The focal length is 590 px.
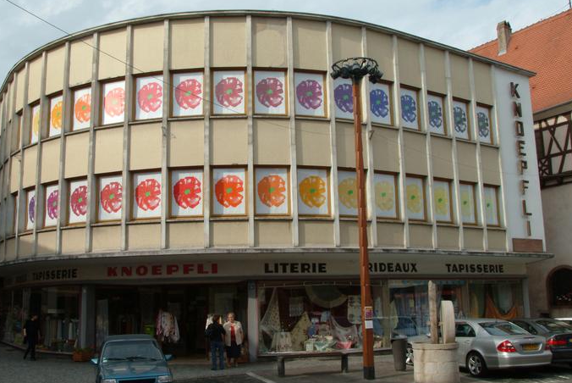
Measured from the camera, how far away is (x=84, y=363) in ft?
64.6

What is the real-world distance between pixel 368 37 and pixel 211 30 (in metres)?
5.72

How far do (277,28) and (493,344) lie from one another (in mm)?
12063

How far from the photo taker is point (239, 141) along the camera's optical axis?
19245mm

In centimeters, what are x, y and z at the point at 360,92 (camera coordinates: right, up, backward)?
(264, 352, -2119)

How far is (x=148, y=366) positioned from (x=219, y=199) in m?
7.57

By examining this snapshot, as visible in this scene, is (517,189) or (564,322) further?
(517,189)

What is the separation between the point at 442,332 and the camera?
48.1 ft

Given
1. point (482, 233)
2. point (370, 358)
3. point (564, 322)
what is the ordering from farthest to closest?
point (482, 233), point (564, 322), point (370, 358)

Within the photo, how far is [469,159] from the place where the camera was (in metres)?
23.3

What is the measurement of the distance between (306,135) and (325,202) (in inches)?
91.0

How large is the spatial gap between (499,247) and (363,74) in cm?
1131

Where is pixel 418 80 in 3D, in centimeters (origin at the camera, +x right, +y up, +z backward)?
(498, 419, -2239)

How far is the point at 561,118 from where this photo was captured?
2811 cm

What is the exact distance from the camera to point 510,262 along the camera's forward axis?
81.2ft

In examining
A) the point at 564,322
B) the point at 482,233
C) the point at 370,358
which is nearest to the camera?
the point at 370,358

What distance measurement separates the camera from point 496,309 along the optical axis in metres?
24.6

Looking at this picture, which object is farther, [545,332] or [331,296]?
[331,296]

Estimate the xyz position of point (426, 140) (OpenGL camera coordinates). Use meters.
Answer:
(5.22, 1.90, -22.05)

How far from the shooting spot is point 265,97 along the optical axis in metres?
19.8

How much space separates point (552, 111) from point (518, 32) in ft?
28.5

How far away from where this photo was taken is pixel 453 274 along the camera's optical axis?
23.1 m

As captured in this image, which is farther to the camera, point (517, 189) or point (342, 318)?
point (517, 189)
